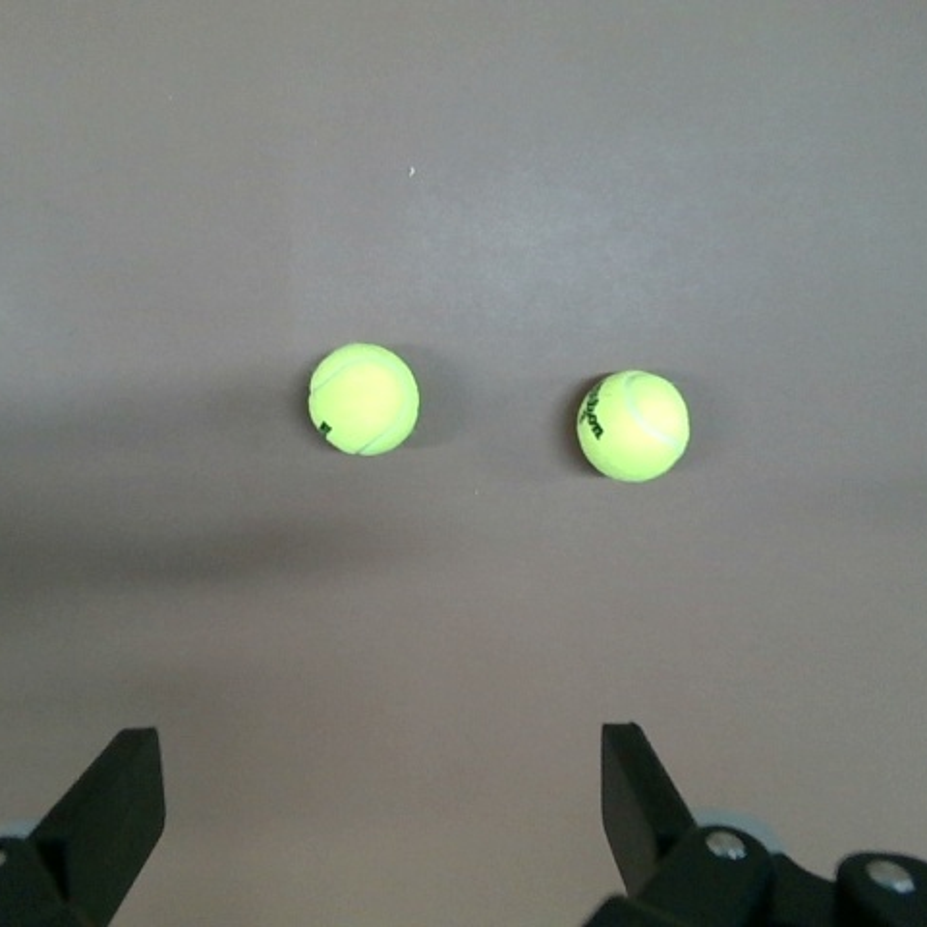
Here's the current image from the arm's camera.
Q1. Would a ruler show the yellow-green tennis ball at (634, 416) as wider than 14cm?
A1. No.

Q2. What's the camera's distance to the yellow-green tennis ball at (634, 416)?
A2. Its depth is about 43.6cm.

